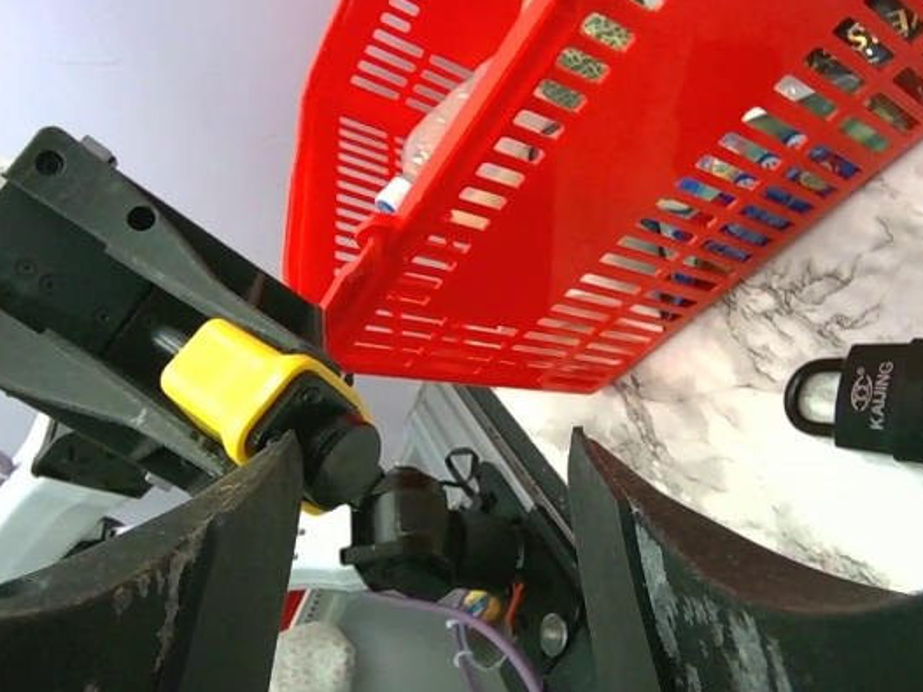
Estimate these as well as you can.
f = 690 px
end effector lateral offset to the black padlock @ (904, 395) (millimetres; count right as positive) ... 202
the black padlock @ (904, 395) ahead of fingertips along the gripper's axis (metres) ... 0.100
